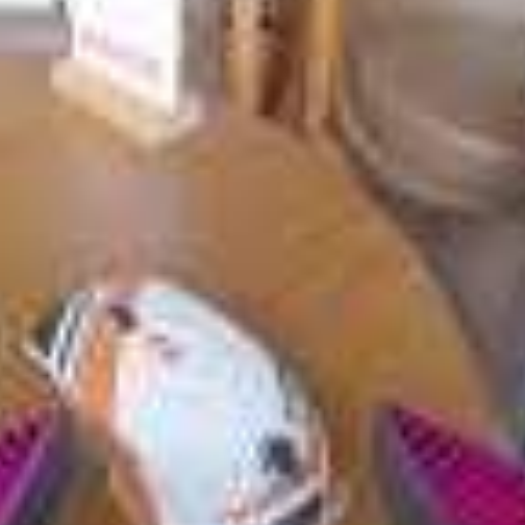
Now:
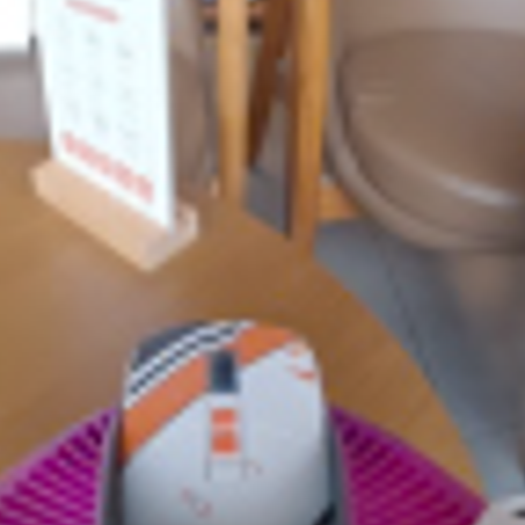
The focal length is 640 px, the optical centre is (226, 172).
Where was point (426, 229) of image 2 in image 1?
[425, 184]
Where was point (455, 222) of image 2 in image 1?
[453, 176]
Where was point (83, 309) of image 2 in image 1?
[88, 172]
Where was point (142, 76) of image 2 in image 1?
out of view
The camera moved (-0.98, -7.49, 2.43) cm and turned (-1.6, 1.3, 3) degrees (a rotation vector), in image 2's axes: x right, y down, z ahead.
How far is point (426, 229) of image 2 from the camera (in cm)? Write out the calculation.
Same point in image 1: (425, 184)
Lens distortion: too large to triangulate
Depth ≈ 62.5 cm
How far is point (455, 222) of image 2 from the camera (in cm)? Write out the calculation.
Same point in image 1: (453, 176)
Lens distortion: too large to triangulate
Depth ≈ 59.8 cm
